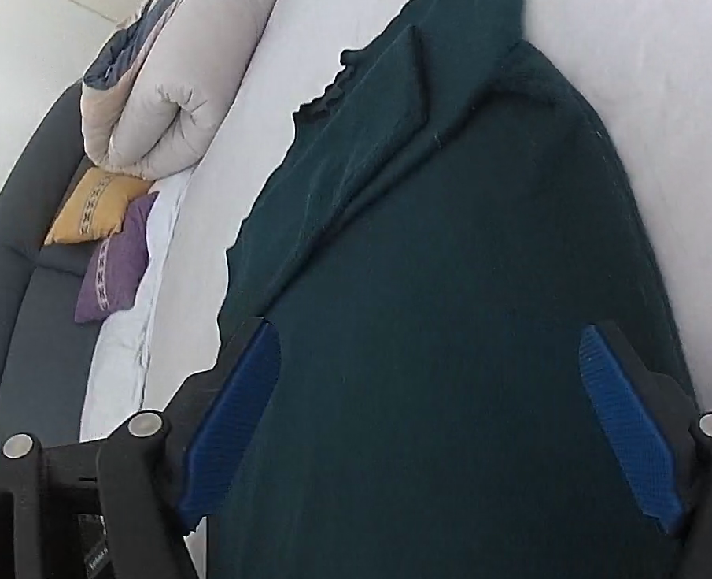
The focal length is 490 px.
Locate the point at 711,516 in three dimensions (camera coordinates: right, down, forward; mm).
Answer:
(48, 36, 51)

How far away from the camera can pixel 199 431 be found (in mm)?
80

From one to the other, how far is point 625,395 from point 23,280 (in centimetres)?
198.0

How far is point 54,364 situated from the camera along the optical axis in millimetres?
1498

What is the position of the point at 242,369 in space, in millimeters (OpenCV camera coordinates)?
(-23, 17, 98)

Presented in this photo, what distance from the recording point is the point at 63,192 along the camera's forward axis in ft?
5.555

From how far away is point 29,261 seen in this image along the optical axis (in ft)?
5.179

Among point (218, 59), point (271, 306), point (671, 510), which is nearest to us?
point (671, 510)

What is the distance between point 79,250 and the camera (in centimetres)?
160.4

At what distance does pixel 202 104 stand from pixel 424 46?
3.196ft

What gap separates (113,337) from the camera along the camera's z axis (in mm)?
1331

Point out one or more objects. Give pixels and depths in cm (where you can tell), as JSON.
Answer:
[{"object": "sweater", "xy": [442, 321]}, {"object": "rolled duvet", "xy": [167, 84], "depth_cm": 109.6}]

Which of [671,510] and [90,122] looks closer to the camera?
[671,510]

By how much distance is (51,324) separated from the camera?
5.036ft

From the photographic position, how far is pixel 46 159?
5.590 ft

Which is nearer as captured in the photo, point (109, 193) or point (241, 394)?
point (241, 394)

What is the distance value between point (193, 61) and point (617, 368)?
4.194 ft

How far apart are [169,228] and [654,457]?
141.0cm
